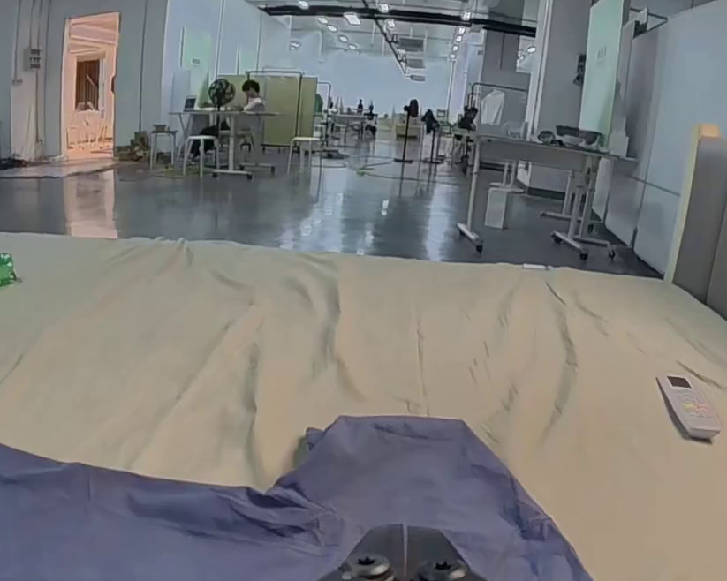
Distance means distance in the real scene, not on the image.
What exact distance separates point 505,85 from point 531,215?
124.96 inches

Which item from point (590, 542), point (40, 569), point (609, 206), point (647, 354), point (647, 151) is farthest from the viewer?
point (609, 206)

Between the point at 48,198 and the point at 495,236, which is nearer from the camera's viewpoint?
the point at 495,236

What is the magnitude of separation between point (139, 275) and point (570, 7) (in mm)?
5985

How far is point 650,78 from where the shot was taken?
10.306 feet

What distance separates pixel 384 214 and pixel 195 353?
365.3 centimetres

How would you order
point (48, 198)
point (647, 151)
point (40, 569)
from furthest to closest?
point (48, 198) > point (647, 151) > point (40, 569)

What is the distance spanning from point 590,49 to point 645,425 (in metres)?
4.48

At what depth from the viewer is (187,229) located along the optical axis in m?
3.41

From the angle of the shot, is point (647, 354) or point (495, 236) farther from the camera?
point (495, 236)

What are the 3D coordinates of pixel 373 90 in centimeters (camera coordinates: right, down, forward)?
(10.3, -288.5, 689.9)

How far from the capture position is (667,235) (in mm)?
2773

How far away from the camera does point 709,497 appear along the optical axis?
1.213ft

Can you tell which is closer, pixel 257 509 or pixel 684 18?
pixel 257 509

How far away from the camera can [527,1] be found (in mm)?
6509

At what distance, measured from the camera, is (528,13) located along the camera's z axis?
6.59 m

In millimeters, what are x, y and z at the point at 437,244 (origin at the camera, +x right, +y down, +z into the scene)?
(491, -311, 3308)

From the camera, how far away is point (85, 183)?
5.11 m

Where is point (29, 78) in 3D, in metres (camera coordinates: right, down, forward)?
(-5.042, -3.201, 6.088)

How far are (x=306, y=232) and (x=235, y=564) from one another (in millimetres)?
3190

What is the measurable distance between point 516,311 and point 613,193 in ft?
12.01

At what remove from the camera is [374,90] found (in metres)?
6.90

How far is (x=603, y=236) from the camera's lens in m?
3.84
